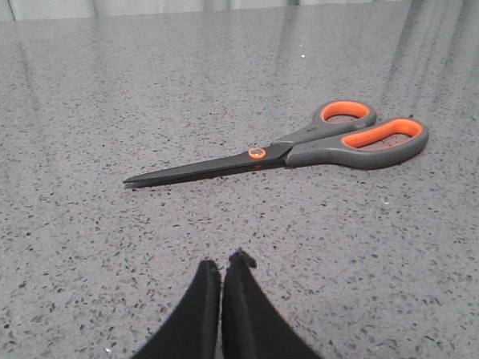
**Question:** What movement along the gripper's own three axes takes its tips to the scissors seen at <326, 140>?
**Answer:** Seen from the gripper's frame, the fingertips reach the scissors seen at <326, 140> by moving 0.068 meters to the right, 0.005 meters up and 0.144 meters forward.

